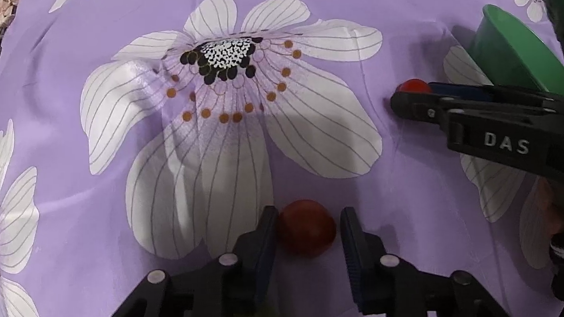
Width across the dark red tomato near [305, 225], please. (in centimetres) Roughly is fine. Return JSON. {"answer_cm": 3}
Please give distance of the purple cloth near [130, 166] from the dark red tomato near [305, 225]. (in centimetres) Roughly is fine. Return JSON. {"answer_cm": 9}
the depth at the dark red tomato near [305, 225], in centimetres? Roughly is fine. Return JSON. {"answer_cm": 11}
